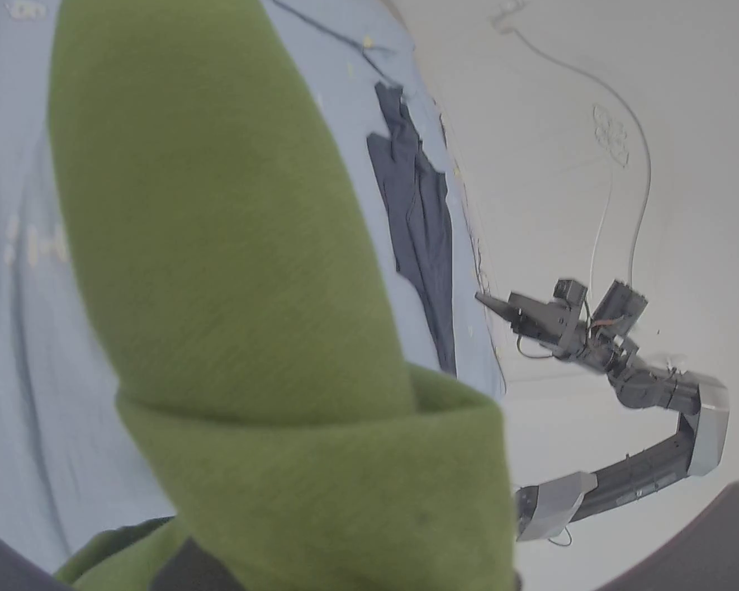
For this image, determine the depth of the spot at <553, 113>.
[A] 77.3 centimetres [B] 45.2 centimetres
A
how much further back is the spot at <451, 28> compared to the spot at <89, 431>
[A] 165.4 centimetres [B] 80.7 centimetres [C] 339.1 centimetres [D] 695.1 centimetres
B
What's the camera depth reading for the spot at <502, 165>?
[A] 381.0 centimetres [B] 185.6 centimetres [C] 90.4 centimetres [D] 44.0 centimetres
C
